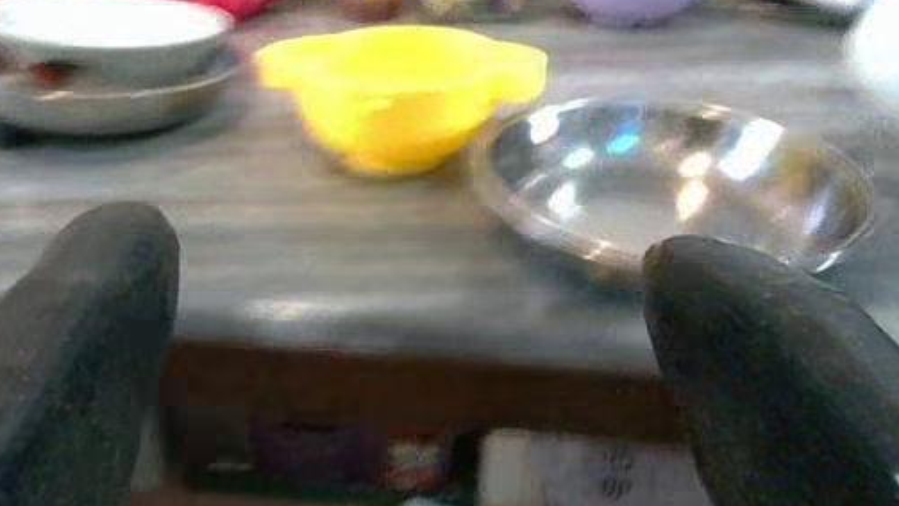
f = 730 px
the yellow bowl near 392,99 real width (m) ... 0.120
